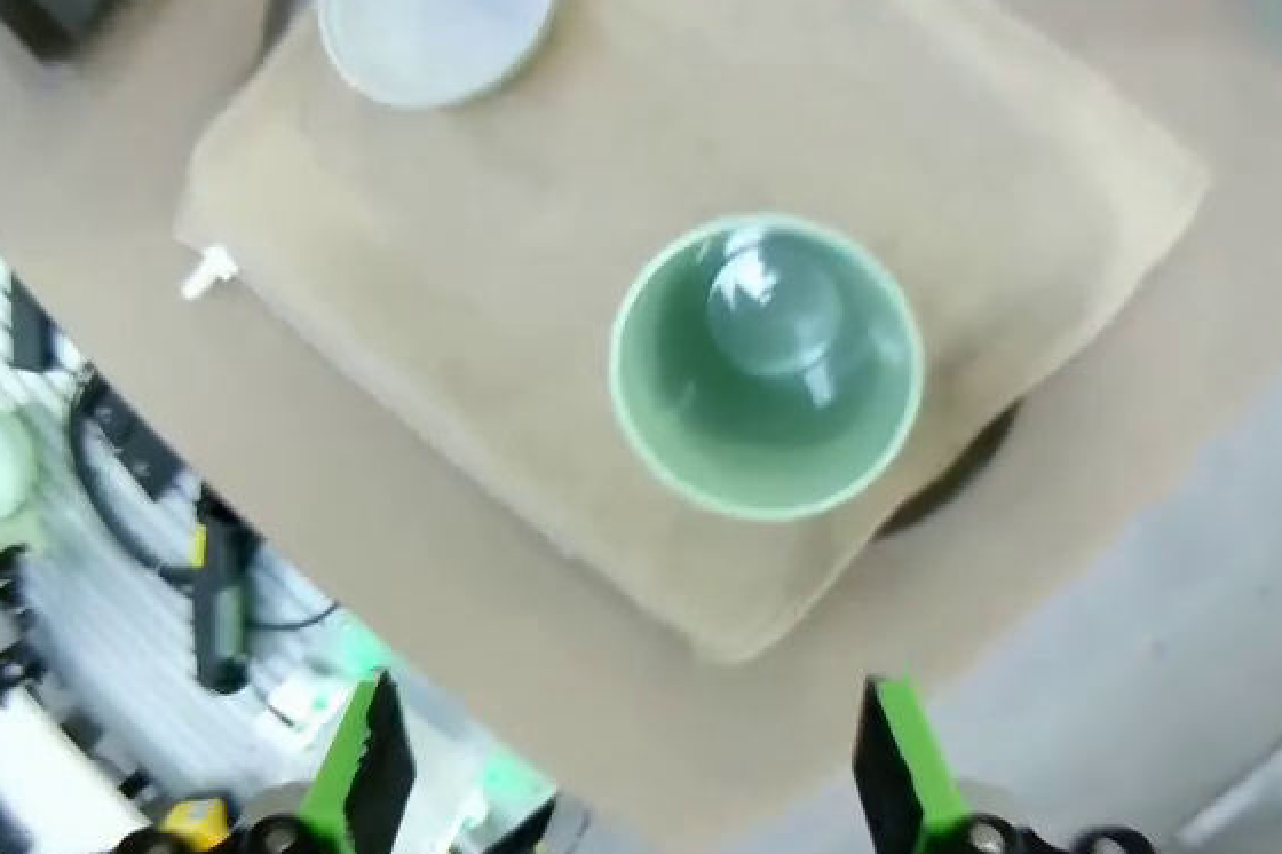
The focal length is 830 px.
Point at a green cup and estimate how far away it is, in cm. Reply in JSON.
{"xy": [765, 342], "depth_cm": 37.4}
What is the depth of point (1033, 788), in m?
1.418
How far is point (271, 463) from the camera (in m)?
0.468
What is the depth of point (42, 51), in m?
0.385
